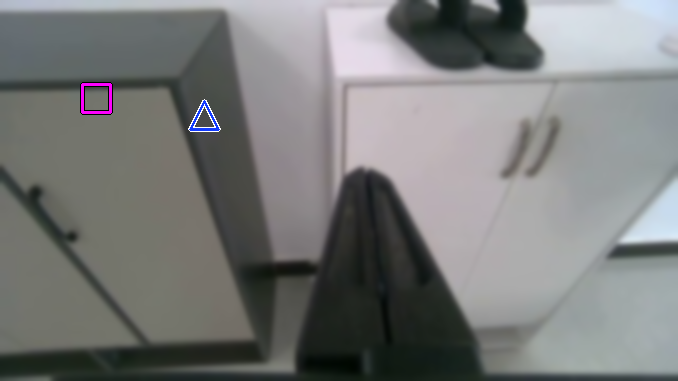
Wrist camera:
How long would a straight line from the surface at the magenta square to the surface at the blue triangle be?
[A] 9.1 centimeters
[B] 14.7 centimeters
[B]
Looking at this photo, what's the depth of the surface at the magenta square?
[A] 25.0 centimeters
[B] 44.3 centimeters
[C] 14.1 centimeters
[B]
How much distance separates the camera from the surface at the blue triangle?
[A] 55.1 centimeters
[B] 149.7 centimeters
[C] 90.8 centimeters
[A]
